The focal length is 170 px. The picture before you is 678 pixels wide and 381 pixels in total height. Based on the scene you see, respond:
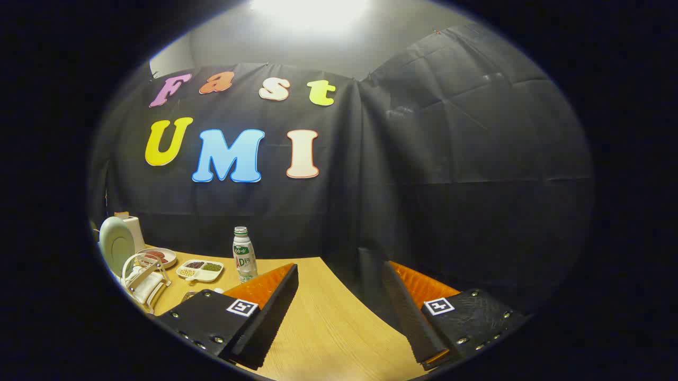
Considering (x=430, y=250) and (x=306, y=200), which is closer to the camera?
(x=430, y=250)

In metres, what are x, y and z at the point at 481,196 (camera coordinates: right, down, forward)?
(0.426, -0.003, 0.408)

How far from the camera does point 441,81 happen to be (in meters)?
0.510

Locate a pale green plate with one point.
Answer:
[115,244]

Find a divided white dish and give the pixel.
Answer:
(200,269)

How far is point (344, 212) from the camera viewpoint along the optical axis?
0.915m

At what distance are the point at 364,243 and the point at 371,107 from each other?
89.1 centimetres

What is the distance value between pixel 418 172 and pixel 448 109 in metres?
0.338

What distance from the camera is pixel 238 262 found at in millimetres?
370

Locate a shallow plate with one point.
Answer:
[158,257]

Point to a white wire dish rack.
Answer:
(142, 277)

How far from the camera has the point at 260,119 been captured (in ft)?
2.504

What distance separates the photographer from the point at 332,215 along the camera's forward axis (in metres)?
0.889

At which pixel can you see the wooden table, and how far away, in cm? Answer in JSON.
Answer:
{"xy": [328, 323], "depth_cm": 24.0}

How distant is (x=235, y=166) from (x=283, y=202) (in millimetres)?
307

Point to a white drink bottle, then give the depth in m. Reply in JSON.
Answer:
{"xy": [244, 255], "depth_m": 0.384}

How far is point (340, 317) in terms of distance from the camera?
261 millimetres

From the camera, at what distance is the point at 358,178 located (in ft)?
3.053

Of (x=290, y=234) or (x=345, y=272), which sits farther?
(x=345, y=272)

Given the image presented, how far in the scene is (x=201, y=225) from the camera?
580 mm

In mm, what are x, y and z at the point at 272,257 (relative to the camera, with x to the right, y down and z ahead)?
(-328, 321, 720)

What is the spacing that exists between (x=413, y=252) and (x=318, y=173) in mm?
627

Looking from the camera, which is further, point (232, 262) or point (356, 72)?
point (356, 72)
